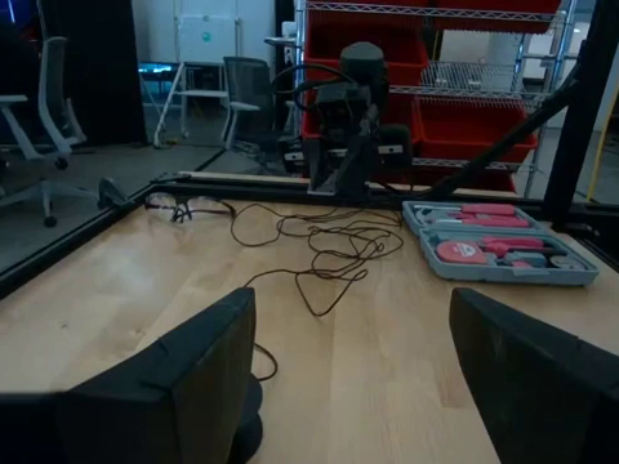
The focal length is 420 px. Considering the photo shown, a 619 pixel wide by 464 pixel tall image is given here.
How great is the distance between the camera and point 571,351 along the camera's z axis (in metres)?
0.069

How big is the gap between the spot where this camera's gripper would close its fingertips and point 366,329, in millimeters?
317

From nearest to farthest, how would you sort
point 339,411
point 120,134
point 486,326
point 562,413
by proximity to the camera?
point 562,413
point 486,326
point 339,411
point 120,134

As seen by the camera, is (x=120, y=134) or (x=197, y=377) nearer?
(x=197, y=377)

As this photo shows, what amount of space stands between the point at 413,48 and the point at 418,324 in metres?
1.712

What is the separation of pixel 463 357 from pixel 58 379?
346mm

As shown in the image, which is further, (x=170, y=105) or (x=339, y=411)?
(x=170, y=105)

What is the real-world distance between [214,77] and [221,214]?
455.8 centimetres

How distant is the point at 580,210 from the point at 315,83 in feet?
1.700

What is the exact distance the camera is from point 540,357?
0.230 feet

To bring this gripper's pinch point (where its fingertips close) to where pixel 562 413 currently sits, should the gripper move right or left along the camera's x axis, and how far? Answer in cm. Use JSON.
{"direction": "right", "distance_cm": 2.8}

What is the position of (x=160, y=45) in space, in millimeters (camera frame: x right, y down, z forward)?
(-1662, -2084, 4703)

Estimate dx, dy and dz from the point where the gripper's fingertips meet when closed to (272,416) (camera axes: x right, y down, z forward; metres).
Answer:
(-0.040, 0.116, 0.198)

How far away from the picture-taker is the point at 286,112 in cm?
330.8

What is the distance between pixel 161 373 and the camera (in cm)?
6.4

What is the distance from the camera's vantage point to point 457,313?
0.104 meters

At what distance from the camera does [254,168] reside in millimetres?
3430

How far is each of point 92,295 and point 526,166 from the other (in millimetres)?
1798

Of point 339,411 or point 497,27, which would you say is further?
point 497,27

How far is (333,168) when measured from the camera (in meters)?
0.597

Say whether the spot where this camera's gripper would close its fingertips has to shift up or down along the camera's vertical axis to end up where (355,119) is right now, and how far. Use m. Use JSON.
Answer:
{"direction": "up", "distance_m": 0.172}

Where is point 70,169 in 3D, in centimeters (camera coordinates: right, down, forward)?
(-199.6, -52.2, 352.1)

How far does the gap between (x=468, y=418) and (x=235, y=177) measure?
63.4 centimetres

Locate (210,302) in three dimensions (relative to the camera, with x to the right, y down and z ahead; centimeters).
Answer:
(-10.5, 7.5, 44.9)

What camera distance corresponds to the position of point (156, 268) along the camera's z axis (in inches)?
20.26

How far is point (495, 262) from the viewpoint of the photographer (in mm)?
521

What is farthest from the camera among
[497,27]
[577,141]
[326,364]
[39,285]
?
[497,27]
